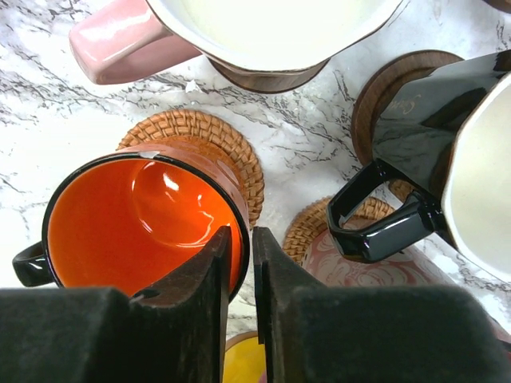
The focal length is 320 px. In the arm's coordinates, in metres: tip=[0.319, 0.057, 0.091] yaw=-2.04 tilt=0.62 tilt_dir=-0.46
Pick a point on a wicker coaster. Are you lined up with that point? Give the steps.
Wicker coaster: at (185, 123)
Where the gripper would land if lowered vertically: (242, 231)
Offset right in the image ≈ -0.039 m
Offset up in the image ≈ 0.048 m
Image right, in the arm's axes = (cos(yaw), sin(yaw)) = (cos(-2.04), sin(-2.04)) = (-0.452, -0.892)
Image up, in the arm's axes = (-sin(yaw), cos(yaw)) = (0.892, -0.452)
Move = offset right * image right + offset up * image up = -0.039 * (-0.452, -0.892) + 0.048 * (0.892, -0.452) = (0.060, 0.013) m
New position = tip + move = (0.319, 0.057) + (0.060, 0.013) = (0.379, 0.070) m
Length of the move = sqrt(0.060^2 + 0.013^2) = 0.061 m
Lined up (within 0.02 m)? 0.061 >= 0.02, so no
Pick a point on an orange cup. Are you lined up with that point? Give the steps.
Orange cup: at (132, 215)
Where the gripper would land if lowered vertically: (242, 231)
Offset right in the image ≈ -0.068 m
Offset up in the image ≈ -0.005 m, ignoring height (the point only appears above the landing spot because of the viewpoint)
Image right, in the arm's axes = (cos(yaw), sin(yaw)) = (cos(-2.04), sin(-2.04)) = (-0.452, -0.892)
Image up, in the arm's axes = (-sin(yaw), cos(yaw)) = (0.892, -0.452)
Move = offset right * image right + offset up * image up = -0.068 * (-0.452, -0.892) + (-0.005) * (0.892, -0.452) = (0.026, 0.063) m
New position = tip + move = (0.319, 0.057) + (0.026, 0.063) = (0.345, 0.120) m
Length of the move = sqrt(0.026^2 + 0.063^2) = 0.068 m
Lined up (within 0.02 m)? 0.068 >= 0.02, so no
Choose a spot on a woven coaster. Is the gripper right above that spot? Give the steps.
Woven coaster: at (307, 225)
Where the gripper would land if lowered vertically: (242, 231)
Offset right in the image ≈ 0.044 m
Offset up in the image ≈ -0.025 m
Image right, in the arm's axes = (cos(yaw), sin(yaw)) = (cos(-2.04), sin(-2.04)) = (-0.452, -0.892)
Image up, in the arm's axes = (-sin(yaw), cos(yaw)) = (0.892, -0.452)
Move = offset right * image right + offset up * image up = 0.044 * (-0.452, -0.892) + (-0.025) * (0.892, -0.452) = (-0.042, -0.028) m
New position = tip + move = (0.319, 0.057) + (-0.042, -0.028) = (0.277, 0.029) m
Length of the move = sqrt((-0.042)^2 + (-0.028)^2) = 0.050 m
Lined up (within 0.02 m)? 0.050 >= 0.02, so no
